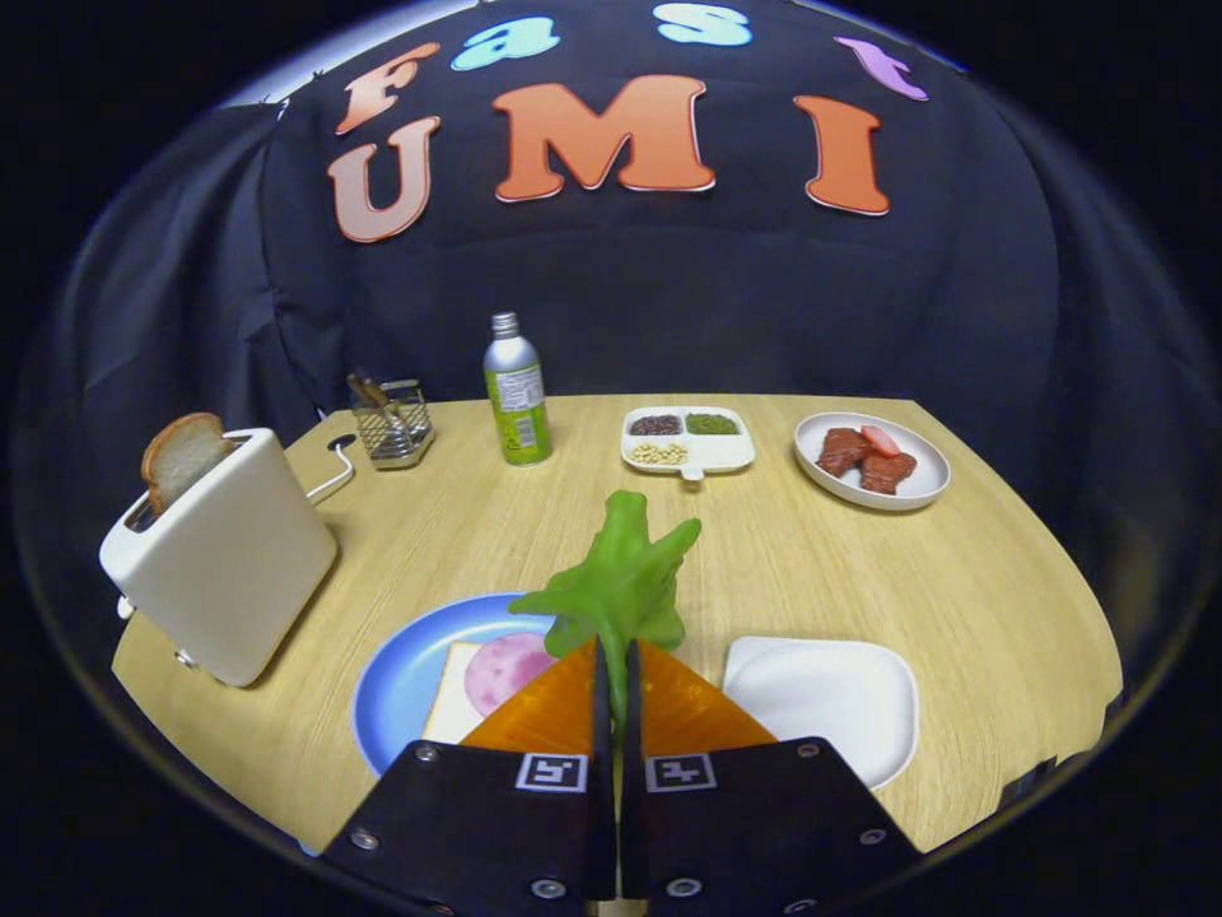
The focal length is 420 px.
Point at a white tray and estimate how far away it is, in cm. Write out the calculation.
Position in the image: (718, 450)
Endpoints: (621, 443), (752, 443)
Size in pixels = 752 − 621 = 131 px
Real size ≈ 16.8 cm
Depth = focal length × real size ÷ size in pixels = 420 × 16.8 ÷ 131 = 53.9 cm
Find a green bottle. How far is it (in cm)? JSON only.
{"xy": [509, 358], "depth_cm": 44.4}
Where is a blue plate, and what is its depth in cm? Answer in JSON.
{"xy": [401, 673], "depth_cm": 23.1}
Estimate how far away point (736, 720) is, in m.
0.09
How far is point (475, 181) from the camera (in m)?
0.54
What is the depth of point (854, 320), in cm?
62.7
